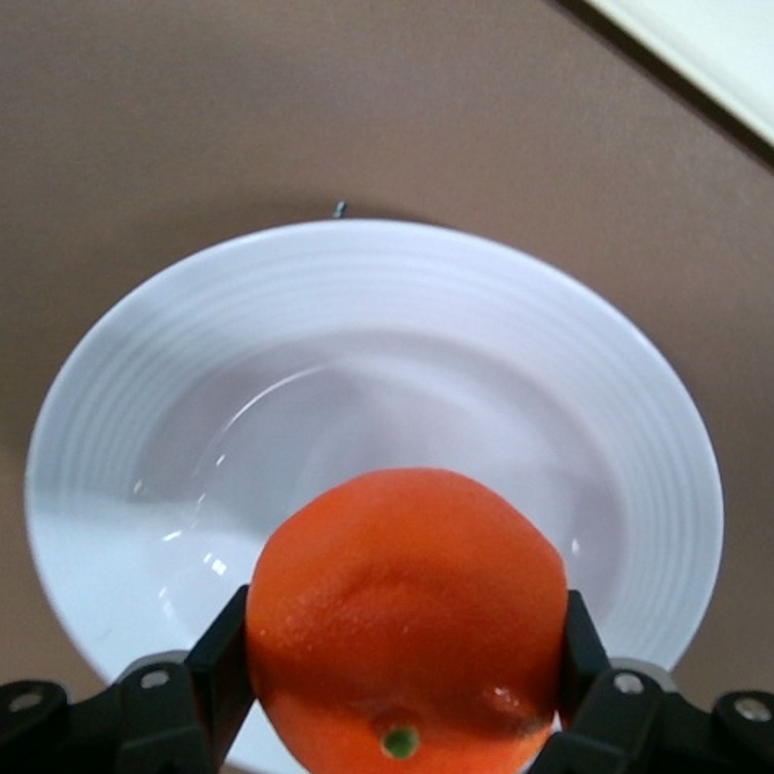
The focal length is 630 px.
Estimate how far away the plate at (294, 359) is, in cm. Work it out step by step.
True size ≈ 20.0 cm
Edge pixels: (30, 454), (707, 438)
Apparent size = √((707 − 30)² + (454 − 438)²) = 677 px
Depth = focal length × true size / apparent size = 630 × 20.0 / 677 = 18.6 cm
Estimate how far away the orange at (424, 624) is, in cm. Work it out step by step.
True size ≈ 6.5 cm
Edge pixels: (246, 624), (562, 624)
Apparent size = 562 − 246 = 316 px
Depth = focal length × true size / apparent size = 630 × 6.5 / 316 = 13.0 cm
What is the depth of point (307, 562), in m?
0.128
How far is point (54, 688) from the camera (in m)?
0.109
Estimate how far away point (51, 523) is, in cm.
19.6
